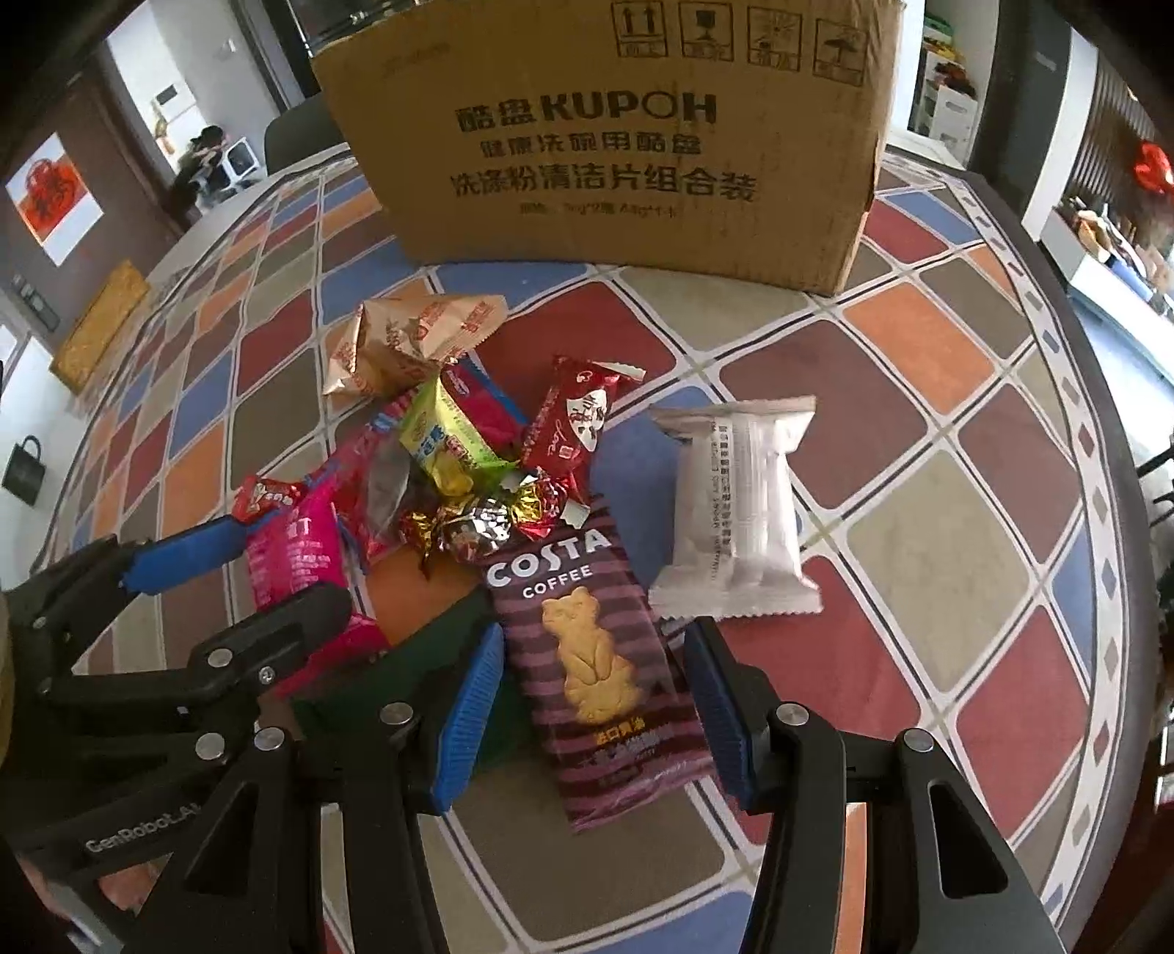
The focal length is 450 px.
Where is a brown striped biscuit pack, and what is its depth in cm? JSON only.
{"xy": [613, 713], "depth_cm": 10.3}
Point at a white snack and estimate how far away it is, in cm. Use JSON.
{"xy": [735, 544], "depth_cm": 11.3}
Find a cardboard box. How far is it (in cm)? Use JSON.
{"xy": [662, 133], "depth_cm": 12.2}
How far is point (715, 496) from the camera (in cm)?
11.7
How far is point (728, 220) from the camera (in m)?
0.152
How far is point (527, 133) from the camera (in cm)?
13.2
